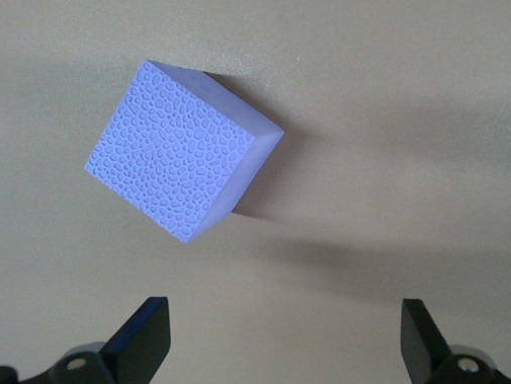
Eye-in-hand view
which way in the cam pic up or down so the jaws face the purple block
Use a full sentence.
As shown by the wrist cam, the gripper reaches the purple block in aim by moving up.
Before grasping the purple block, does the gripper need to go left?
Yes
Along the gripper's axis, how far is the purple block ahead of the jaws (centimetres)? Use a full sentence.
Measured along the approach axis, the fingertips are short of the purple block by 1.1 cm.
